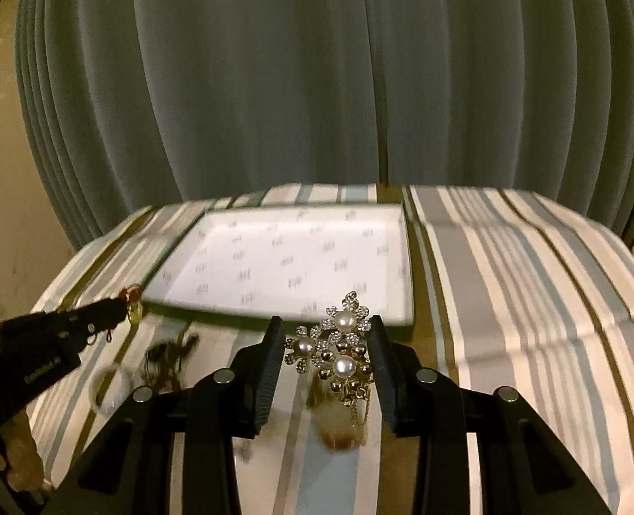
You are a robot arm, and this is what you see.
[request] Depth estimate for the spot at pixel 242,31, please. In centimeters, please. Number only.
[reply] 50.4
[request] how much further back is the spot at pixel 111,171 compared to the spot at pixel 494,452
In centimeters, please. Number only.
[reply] 72.0
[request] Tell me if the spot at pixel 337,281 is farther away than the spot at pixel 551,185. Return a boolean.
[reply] False
